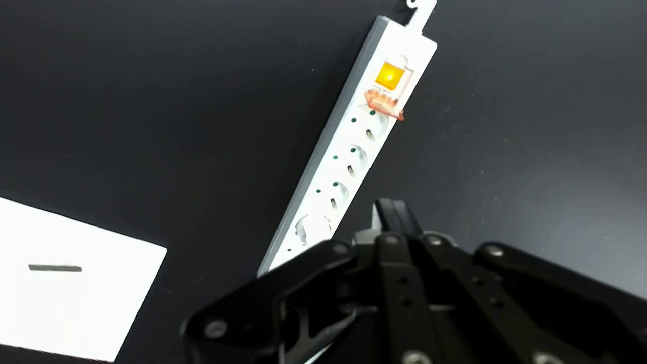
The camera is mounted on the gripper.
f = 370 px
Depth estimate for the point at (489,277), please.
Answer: 10.0 centimetres
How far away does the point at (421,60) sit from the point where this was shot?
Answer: 32.0 centimetres
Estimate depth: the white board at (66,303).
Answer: 43.8 centimetres
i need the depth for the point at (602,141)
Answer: 44.1 centimetres
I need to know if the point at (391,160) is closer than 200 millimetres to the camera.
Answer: no
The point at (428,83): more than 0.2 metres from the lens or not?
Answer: yes
